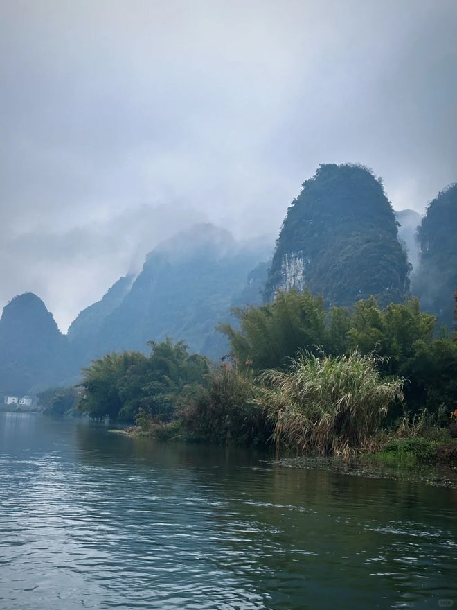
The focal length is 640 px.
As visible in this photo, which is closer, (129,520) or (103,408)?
(129,520)

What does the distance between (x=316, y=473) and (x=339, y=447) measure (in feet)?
15.9

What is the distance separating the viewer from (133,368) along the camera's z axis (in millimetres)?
54031

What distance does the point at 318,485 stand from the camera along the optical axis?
1236cm

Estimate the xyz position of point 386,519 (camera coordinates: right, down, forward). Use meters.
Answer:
(2.16, 2.94, 8.77)

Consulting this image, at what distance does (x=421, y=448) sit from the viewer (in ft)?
59.4

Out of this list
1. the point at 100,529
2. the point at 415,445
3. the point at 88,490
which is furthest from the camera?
the point at 415,445

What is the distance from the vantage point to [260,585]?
541cm

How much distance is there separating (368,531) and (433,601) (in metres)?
2.80

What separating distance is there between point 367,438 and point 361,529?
12022 millimetres

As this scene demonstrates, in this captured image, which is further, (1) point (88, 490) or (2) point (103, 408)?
(2) point (103, 408)

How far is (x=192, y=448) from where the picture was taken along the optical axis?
23.8 meters

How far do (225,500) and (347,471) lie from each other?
5889 mm

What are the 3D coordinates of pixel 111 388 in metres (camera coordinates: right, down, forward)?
(-10.11, 7.23, 55.50)

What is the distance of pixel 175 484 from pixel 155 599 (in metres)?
7.11

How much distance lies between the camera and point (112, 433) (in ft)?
118

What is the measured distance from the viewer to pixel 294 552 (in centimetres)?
660

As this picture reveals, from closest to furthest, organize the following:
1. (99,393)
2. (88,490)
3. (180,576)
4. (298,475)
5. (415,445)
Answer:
(180,576) → (88,490) → (298,475) → (415,445) → (99,393)

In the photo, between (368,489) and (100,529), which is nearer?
(100,529)

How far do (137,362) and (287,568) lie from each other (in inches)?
1994

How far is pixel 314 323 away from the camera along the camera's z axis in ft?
96.6

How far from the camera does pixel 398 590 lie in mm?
5383

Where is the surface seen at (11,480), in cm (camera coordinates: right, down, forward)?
(-408, 329, 1204)
